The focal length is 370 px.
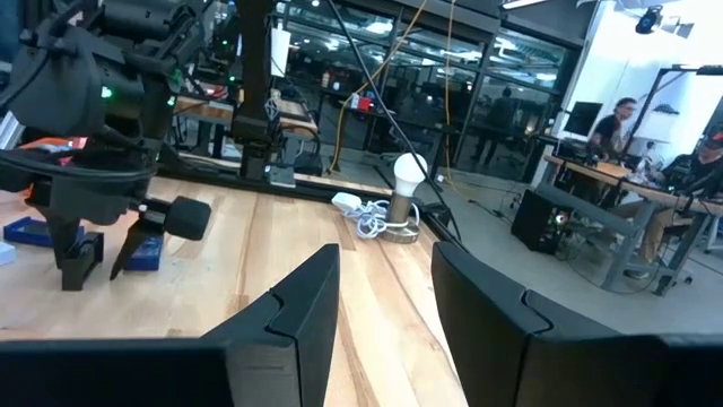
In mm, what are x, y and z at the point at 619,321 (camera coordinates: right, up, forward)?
(1698, -770, 2395)

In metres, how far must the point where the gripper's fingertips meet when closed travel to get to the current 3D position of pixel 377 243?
0.53

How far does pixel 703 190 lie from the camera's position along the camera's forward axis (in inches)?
111.81

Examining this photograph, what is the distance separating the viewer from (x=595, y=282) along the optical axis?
296.1 cm

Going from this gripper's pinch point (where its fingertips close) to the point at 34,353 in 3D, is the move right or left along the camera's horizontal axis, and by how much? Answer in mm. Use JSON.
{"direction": "left", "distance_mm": 41}

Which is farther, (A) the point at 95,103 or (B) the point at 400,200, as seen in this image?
(B) the point at 400,200

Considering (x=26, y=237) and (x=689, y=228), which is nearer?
(x=26, y=237)

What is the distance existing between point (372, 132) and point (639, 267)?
297.7 cm

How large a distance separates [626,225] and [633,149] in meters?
1.13

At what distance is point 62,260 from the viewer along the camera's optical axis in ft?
1.15

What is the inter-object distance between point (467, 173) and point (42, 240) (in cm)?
481.2

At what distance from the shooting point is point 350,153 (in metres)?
4.55

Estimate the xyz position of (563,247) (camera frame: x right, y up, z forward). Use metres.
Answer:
(1.843, -0.391, 3.340)

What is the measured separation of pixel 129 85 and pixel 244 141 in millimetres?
388

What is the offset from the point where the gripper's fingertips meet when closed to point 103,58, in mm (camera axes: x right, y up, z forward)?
(-202, 127, 163)

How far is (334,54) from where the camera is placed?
405.9 cm

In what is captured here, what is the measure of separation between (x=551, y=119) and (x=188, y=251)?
528.0 centimetres

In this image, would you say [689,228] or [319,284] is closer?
[319,284]

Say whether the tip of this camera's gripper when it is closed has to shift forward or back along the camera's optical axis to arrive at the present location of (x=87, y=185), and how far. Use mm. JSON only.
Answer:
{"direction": "forward", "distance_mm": 184}

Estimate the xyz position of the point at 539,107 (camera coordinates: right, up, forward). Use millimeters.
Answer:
(2330, 1246, 4783)

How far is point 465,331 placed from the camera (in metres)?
0.08

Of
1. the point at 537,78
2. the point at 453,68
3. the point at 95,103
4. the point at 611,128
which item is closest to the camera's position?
the point at 95,103

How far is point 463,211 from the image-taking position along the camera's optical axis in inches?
158.14

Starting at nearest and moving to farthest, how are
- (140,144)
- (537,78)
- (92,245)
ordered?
(140,144) → (92,245) → (537,78)

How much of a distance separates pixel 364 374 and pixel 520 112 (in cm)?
506.6

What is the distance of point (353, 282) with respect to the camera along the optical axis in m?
0.50

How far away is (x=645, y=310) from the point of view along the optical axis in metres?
2.67
